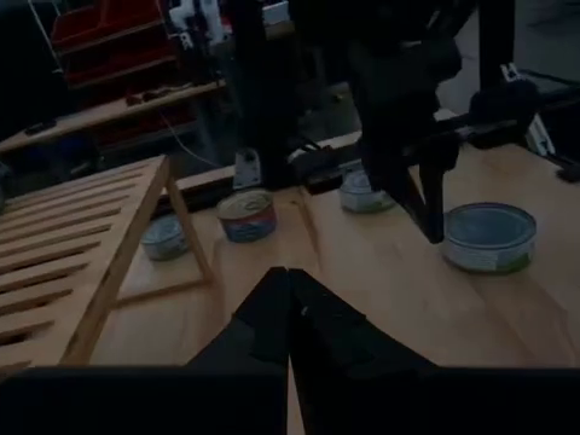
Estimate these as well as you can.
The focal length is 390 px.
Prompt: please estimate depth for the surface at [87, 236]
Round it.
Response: Looks like 28 centimeters.

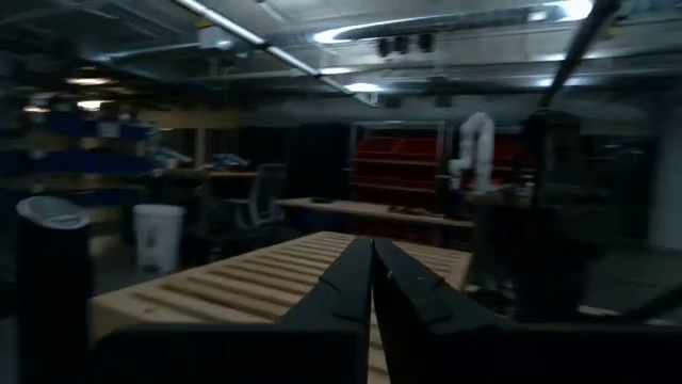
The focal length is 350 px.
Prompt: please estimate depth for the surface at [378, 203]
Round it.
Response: Looks like 349 centimeters.

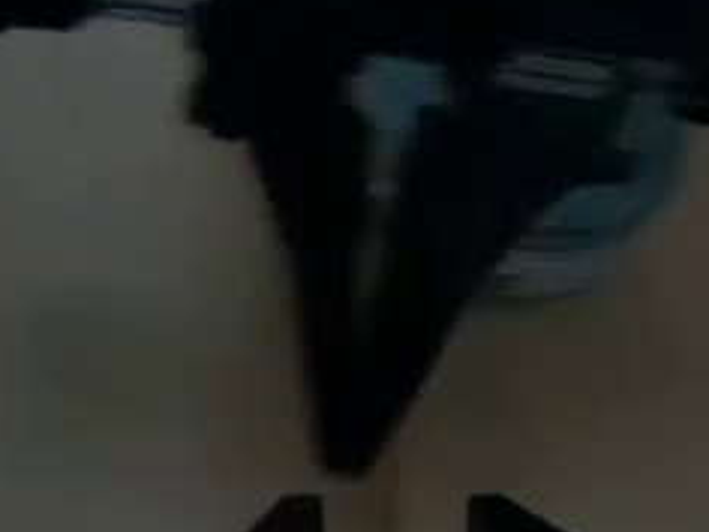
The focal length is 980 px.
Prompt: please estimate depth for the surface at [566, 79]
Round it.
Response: Looks like 16 centimeters.

